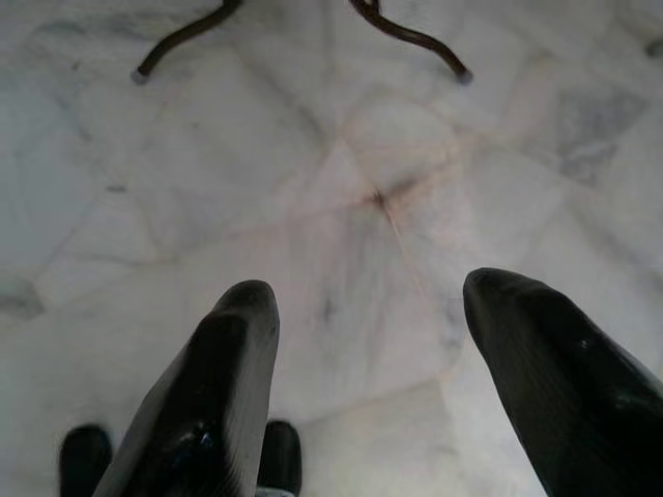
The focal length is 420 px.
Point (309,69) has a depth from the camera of 0.85 m.
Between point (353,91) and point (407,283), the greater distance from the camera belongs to point (353,91).
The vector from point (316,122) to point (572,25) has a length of 0.59 m.
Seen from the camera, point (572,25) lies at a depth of 0.89 m.
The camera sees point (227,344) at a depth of 0.07 m.
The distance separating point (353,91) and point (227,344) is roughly 0.84 m.
